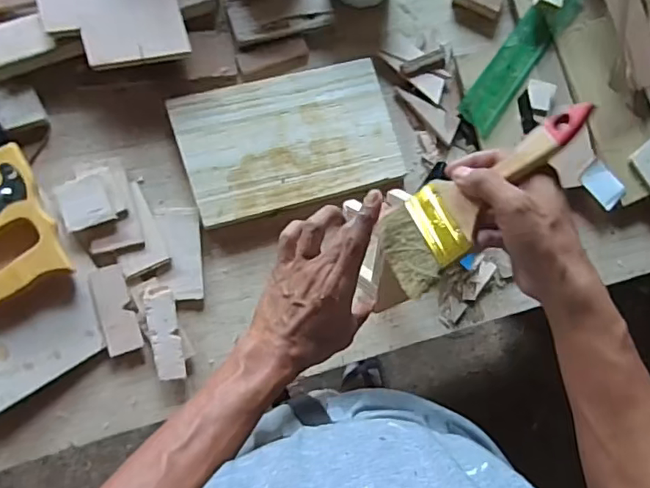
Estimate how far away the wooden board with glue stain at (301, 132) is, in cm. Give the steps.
Edge pixels: (183, 166), (389, 113)
Real size ~ 23.7 cm
Size in the image = sqrt((389 - 183)**2 + (166 - 113)**2) = 213 px
Focal length ~ 550 px
Distance = focal length * real size / size in the image = 550 * 23.7 / 213 = 61.2 cm
